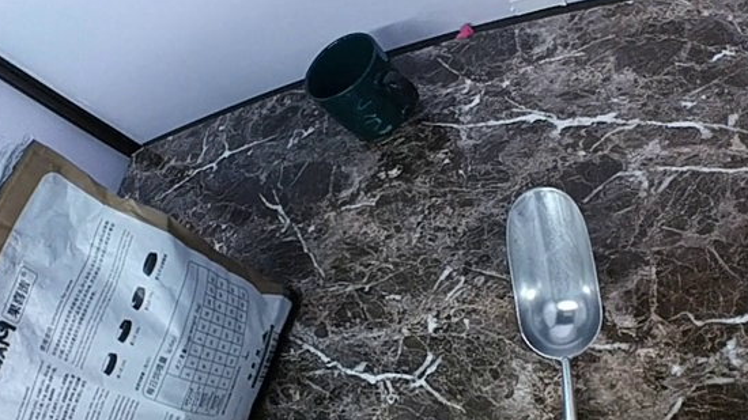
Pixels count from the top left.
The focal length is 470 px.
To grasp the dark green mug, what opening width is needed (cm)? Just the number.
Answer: 8.0
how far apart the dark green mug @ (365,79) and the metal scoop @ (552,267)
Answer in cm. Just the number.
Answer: 24.7
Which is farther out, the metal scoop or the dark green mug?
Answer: dark green mug
